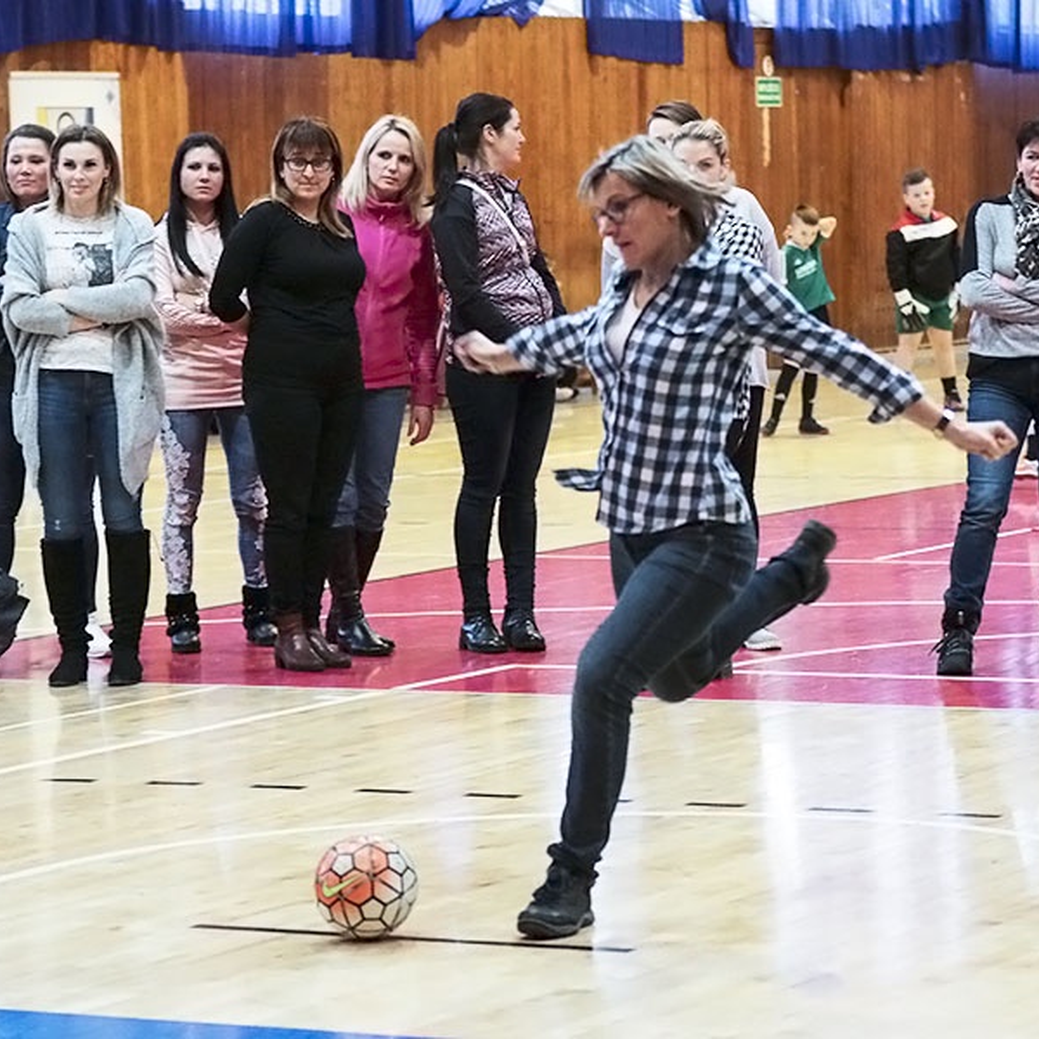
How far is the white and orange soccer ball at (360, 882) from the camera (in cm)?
548.4
